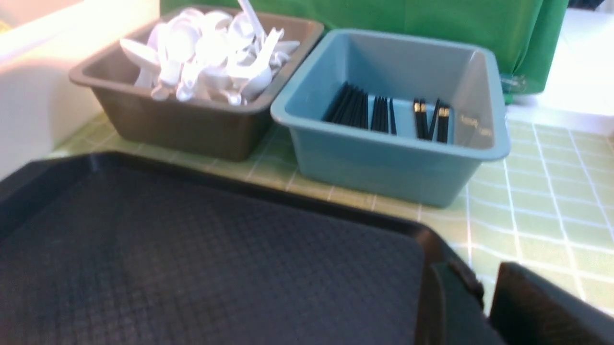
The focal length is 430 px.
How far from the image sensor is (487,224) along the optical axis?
1.428 ft

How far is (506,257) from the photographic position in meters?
0.401

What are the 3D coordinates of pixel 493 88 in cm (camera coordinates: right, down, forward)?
(19.2, -9.9, 47.1)

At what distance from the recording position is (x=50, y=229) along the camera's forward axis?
15.94 inches

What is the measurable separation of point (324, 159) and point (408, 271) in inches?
5.41

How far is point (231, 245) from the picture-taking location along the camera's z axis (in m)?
0.397

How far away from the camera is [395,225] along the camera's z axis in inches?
16.32

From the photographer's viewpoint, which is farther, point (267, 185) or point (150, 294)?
point (267, 185)

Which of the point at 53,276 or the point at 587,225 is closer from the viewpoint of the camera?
the point at 53,276

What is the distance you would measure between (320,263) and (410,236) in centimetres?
9.2

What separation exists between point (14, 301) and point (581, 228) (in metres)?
0.511

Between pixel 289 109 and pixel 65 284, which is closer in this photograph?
pixel 65 284

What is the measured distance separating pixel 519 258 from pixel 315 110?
0.899 ft

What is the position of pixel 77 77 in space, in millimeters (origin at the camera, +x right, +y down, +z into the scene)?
(-247, -108, 455)

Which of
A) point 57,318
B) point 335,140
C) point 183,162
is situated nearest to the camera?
point 57,318

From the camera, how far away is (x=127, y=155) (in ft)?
1.588

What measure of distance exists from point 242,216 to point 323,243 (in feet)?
0.283

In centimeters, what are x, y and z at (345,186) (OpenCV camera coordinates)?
(3.2, 0.7, 46.8)

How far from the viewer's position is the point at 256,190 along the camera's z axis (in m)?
0.446

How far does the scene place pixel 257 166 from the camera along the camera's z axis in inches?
19.60

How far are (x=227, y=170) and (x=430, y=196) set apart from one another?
0.730 feet

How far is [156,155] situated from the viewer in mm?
507

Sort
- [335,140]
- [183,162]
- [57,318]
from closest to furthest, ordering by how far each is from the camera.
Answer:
[57,318] → [335,140] → [183,162]
